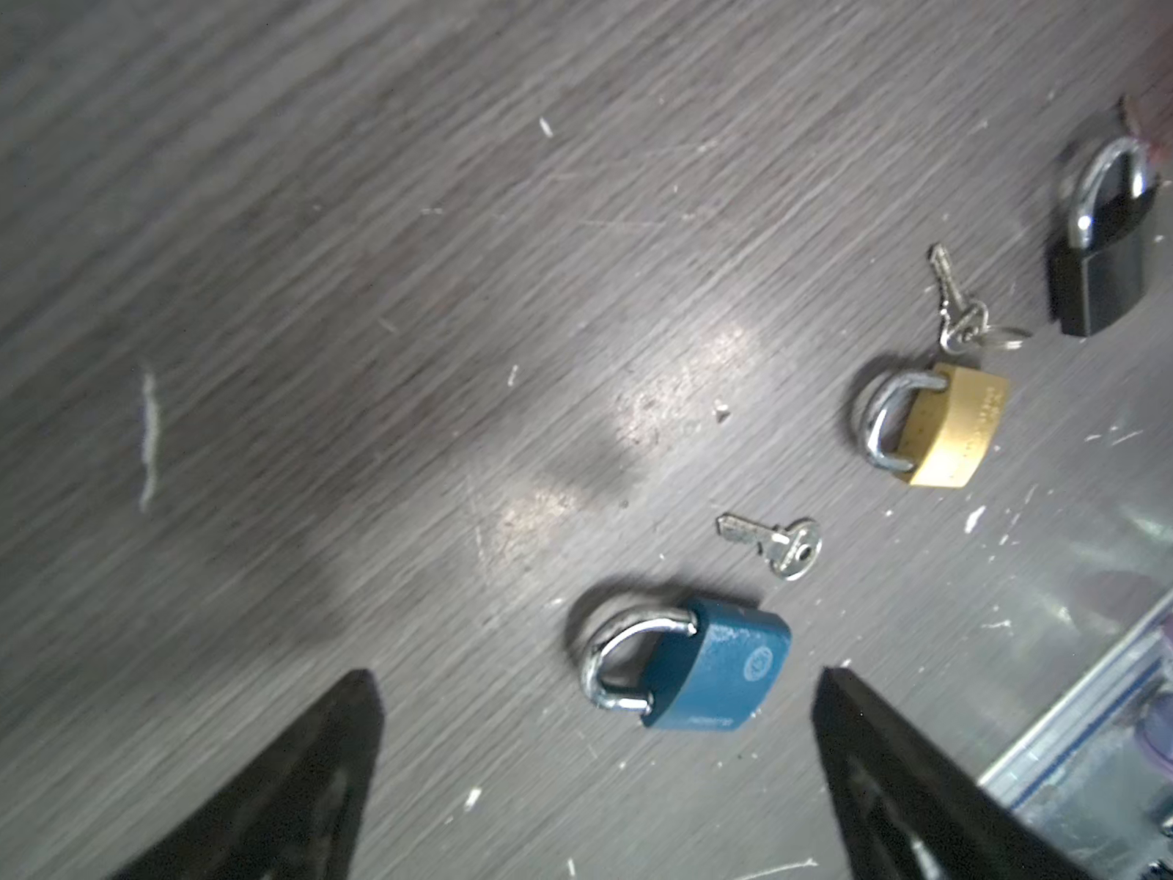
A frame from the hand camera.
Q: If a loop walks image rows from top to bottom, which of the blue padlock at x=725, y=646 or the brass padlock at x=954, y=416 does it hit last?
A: The blue padlock.
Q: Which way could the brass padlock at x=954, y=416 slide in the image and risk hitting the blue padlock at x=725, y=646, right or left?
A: Left.
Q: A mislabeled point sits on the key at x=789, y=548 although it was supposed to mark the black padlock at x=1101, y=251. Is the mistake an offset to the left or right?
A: Left.
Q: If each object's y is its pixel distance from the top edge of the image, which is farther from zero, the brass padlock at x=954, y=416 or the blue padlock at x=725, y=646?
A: The blue padlock.
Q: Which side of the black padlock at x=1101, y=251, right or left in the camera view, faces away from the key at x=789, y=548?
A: Right.
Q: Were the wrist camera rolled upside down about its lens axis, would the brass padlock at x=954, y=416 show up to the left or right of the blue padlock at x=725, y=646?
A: Left.
